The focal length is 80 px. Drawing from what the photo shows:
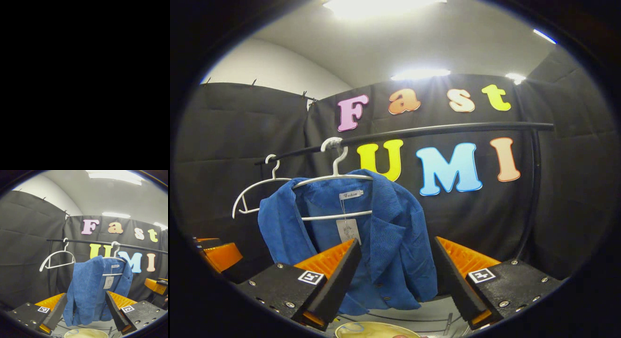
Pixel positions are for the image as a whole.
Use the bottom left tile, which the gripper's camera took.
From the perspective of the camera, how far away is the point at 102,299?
1.258 ft

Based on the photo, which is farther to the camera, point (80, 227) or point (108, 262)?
point (80, 227)

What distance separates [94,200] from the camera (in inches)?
70.42

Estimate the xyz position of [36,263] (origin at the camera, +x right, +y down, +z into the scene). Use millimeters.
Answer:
(-615, 134, 811)

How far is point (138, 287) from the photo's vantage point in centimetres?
75.4

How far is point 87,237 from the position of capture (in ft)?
3.798

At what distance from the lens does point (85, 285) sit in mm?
282

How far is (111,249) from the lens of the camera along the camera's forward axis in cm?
100.0

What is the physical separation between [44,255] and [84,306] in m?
0.893

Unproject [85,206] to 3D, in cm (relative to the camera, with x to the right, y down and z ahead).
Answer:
(5.9, -200.2, 225.3)

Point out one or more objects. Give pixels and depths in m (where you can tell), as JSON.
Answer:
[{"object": "black rail", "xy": [109, 244], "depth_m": 0.392}, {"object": "bare white hanger", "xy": [57, 259]}, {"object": "blue jacket", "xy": [93, 286], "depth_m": 0.292}, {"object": "laundry hamper", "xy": [86, 332]}]

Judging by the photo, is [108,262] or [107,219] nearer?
[108,262]

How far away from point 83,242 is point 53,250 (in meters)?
0.770

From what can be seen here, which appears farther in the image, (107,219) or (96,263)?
(107,219)

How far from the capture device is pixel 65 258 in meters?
1.122

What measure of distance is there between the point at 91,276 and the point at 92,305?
18.1cm

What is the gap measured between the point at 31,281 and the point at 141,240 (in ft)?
5.603

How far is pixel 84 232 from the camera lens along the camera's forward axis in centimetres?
117.9
